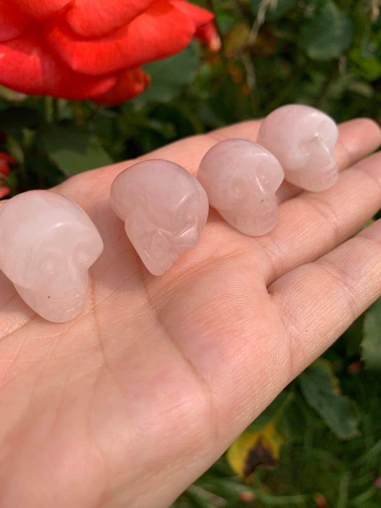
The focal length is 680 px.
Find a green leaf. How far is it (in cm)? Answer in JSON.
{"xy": [329, 399], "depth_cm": 33.3}
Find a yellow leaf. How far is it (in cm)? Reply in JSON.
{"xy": [255, 450], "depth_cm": 33.8}
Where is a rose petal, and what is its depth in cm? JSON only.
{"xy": [125, 87], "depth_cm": 29.1}
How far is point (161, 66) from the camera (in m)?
0.339
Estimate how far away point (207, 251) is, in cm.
29.0
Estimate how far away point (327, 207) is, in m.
0.318
